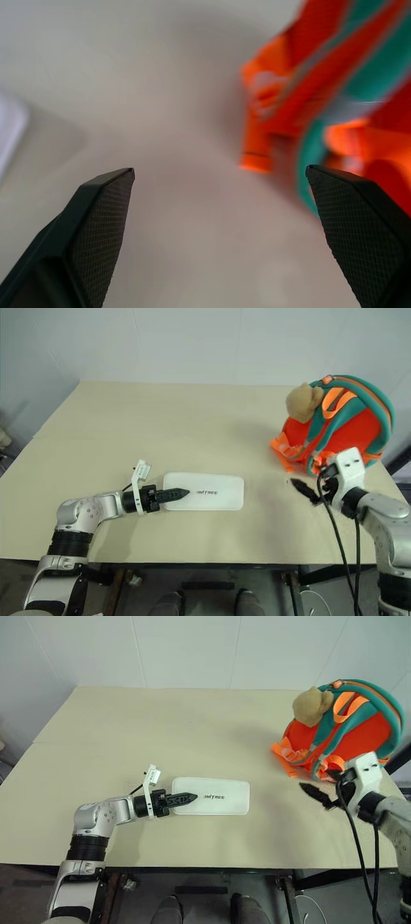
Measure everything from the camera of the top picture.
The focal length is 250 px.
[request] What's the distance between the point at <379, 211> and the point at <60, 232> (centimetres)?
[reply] Around 8.0 cm
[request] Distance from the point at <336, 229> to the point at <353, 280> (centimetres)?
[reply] Around 1.5 cm
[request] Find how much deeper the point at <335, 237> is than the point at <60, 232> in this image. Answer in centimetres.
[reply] Around 2.3 cm
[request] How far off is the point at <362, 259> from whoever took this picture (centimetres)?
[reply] Around 6.9 cm
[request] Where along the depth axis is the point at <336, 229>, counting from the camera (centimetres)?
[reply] Around 8.1 cm
